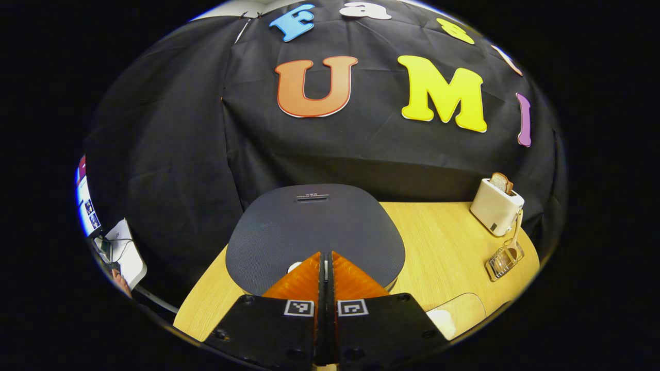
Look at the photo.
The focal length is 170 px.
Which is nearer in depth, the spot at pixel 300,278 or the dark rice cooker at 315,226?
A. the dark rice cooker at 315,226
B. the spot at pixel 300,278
B
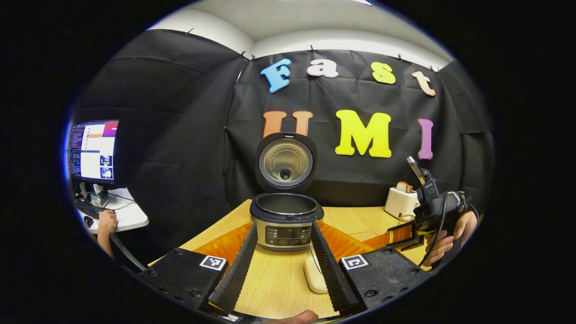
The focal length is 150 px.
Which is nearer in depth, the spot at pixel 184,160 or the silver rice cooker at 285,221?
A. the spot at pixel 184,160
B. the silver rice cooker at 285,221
B
